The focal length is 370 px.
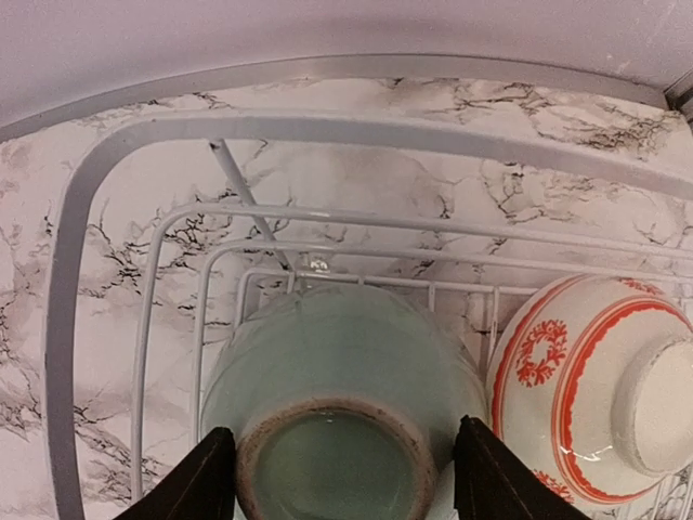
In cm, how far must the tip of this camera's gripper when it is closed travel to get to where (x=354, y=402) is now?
1.7

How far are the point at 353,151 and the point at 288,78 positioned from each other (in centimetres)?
6.1

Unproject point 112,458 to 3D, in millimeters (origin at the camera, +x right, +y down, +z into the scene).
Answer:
(-130, 116, 167)

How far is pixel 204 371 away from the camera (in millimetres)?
174

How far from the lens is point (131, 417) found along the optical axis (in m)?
0.17

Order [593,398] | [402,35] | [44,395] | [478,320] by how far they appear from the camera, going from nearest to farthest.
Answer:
[44,395] < [593,398] < [478,320] < [402,35]

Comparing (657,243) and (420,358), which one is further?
(657,243)

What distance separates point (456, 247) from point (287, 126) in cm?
13.0

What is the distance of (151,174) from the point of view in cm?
19.3

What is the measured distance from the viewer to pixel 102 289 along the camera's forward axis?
18.3 centimetres

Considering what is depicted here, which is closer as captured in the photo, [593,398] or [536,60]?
[593,398]

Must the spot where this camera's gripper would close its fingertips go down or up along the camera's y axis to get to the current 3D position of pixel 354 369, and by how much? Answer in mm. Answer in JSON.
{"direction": "up", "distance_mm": 22}

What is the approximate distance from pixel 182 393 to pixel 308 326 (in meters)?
0.10

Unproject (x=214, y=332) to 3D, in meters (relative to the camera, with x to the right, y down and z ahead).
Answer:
(-0.061, 0.037, 0.177)

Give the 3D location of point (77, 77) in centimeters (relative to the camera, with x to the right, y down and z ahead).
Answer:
(-18.3, -12.7, 19.8)

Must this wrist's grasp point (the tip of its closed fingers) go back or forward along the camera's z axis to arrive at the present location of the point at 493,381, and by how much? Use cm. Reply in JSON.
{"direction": "forward", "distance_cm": 4.6}

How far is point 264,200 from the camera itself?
18.7 cm

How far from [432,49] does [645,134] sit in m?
0.16

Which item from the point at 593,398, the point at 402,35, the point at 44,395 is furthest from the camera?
the point at 402,35

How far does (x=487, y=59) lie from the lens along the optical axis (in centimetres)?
19.6

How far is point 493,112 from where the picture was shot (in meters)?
0.19

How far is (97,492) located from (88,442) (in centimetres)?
3.3

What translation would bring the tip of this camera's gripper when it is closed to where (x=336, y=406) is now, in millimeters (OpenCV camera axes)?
(-1, -15, -6)

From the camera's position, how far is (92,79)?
202 millimetres

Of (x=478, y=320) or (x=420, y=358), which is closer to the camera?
(x=420, y=358)

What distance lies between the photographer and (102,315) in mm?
181

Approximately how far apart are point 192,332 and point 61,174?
14.6cm
